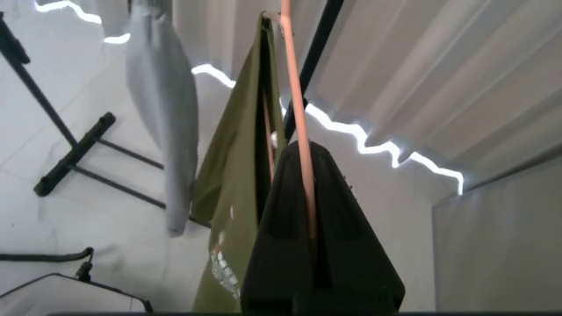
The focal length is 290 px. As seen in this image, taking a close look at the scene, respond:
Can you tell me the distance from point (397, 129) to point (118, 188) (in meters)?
1.251

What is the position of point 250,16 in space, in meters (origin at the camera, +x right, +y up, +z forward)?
(-0.114, 0.574, 1.124)

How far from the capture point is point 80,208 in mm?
1004

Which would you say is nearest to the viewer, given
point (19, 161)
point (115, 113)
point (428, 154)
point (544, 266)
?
point (544, 266)

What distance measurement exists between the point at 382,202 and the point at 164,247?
0.964m

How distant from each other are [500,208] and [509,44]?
59.9cm

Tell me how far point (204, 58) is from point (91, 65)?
1.692ft

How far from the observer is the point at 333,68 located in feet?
4.075

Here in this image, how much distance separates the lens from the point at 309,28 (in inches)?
43.15

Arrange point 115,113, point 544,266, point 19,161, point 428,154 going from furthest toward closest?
1. point 428,154
2. point 115,113
3. point 19,161
4. point 544,266

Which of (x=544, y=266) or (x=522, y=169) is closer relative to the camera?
(x=544, y=266)

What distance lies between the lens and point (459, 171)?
58.11 inches

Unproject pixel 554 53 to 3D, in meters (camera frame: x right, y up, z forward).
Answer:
(0.899, 0.350, 0.915)

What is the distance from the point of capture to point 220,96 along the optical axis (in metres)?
1.387

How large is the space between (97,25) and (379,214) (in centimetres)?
167.9

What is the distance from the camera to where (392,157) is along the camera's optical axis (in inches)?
58.33

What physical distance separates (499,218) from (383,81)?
2.288 feet

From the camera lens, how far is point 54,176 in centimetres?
101.4

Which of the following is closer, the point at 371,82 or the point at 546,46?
the point at 546,46

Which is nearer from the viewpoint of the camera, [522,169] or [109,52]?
[522,169]

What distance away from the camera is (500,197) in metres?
1.102

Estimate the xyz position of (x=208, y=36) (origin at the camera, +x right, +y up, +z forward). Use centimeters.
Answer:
(-32.1, 55.9, 127.6)

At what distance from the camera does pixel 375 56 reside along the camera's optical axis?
3.708 ft
